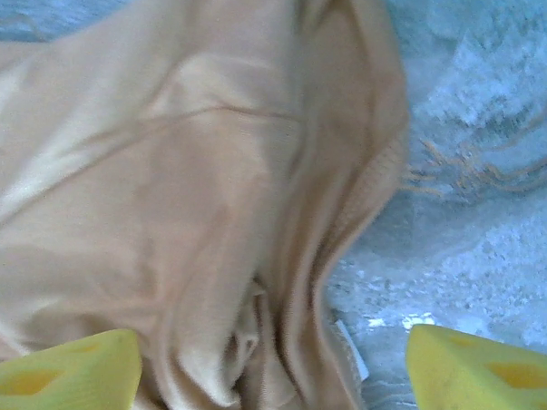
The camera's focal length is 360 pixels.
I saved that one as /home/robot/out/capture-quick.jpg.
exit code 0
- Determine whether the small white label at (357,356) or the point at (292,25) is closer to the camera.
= point at (292,25)
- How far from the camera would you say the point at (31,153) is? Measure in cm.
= 14.0
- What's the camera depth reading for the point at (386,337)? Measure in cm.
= 13.9
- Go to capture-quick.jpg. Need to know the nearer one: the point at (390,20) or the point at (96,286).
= point at (390,20)
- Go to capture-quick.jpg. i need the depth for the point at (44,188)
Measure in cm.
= 14.3
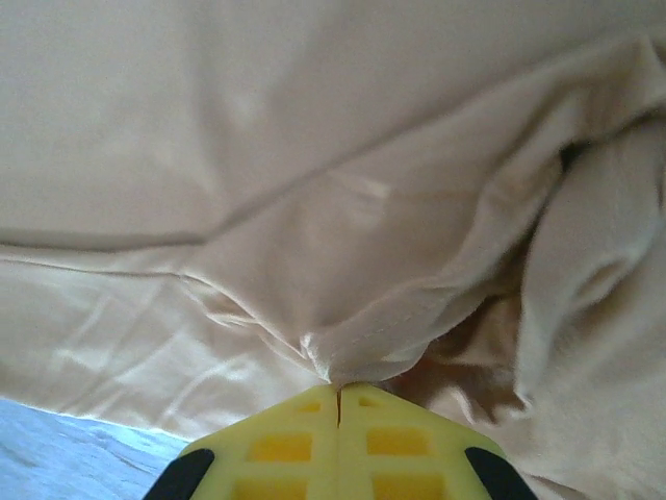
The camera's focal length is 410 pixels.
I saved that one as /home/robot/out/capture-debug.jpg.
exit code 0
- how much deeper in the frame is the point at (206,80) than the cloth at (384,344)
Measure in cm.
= 2.2
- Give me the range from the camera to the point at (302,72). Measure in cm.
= 11.5
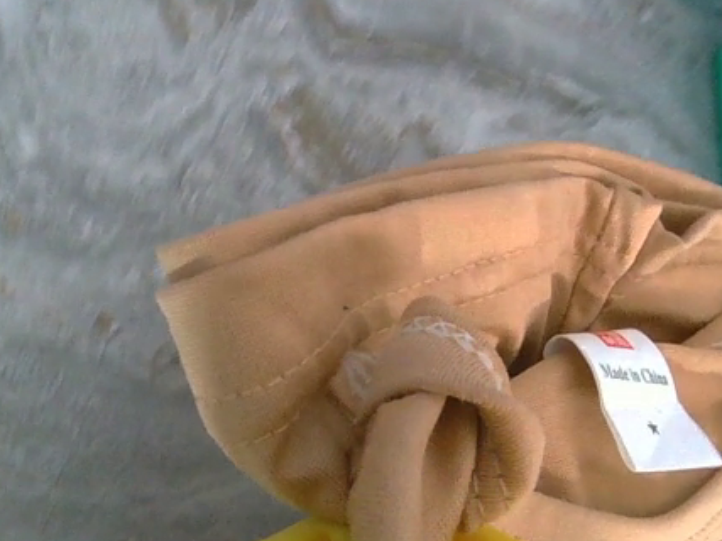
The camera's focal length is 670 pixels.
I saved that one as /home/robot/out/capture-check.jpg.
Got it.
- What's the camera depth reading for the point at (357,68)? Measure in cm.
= 29.4
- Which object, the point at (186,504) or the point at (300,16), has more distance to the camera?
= point at (300,16)
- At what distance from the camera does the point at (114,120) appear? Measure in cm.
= 22.7
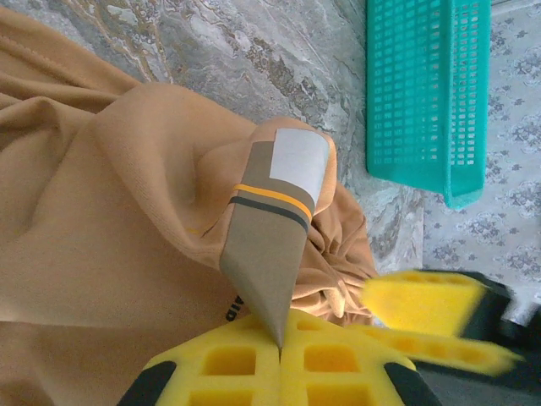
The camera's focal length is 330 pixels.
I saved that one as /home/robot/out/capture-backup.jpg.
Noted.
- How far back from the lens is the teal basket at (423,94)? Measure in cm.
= 35.0
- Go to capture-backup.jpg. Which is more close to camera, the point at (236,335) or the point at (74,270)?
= point at (236,335)
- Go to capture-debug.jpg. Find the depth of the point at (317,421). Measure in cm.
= 7.4
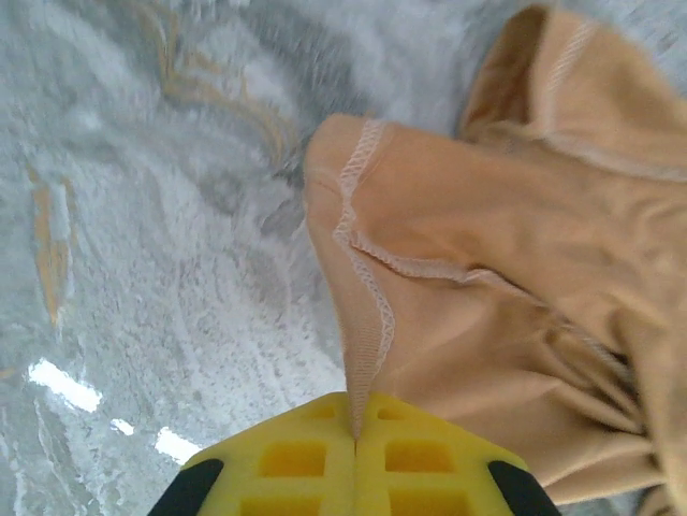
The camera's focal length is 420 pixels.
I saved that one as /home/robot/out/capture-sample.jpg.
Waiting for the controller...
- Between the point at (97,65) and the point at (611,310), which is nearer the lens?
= point at (97,65)
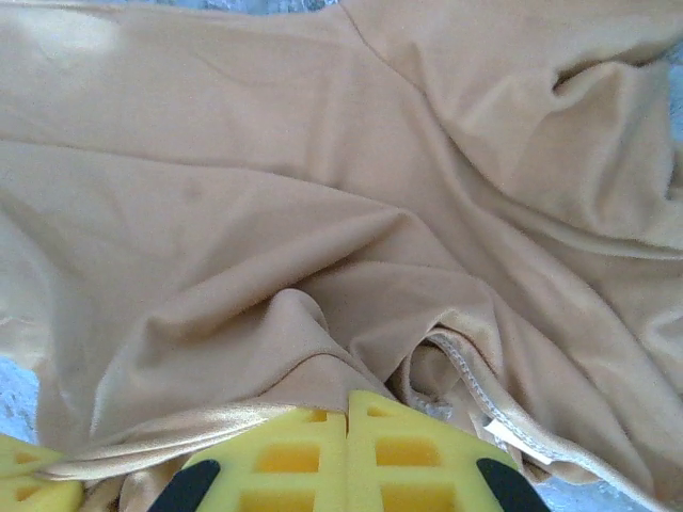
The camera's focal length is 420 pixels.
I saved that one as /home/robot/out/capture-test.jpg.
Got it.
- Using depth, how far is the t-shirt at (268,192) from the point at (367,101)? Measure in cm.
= 6.2
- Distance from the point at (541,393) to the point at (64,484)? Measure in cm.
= 16.4
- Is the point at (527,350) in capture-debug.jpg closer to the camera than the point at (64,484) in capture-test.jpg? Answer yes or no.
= Yes.
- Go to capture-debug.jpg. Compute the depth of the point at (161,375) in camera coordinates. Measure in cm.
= 17.0
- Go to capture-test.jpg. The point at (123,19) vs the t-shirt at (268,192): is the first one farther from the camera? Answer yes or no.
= Yes.
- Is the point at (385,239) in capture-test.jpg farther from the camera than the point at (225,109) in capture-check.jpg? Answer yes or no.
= No.
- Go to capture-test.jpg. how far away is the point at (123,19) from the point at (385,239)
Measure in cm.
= 19.1
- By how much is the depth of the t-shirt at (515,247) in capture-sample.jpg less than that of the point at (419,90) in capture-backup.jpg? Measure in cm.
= 19.8
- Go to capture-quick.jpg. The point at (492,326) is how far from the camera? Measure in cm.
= 13.3
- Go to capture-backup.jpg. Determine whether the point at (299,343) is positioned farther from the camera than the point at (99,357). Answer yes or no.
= No.
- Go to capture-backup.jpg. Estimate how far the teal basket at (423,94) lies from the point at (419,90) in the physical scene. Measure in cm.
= 0.6
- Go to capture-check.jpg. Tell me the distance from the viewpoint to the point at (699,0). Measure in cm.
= 50.7
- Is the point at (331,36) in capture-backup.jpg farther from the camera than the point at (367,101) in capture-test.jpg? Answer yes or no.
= Yes.
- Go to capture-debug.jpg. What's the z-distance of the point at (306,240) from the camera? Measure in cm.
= 13.1
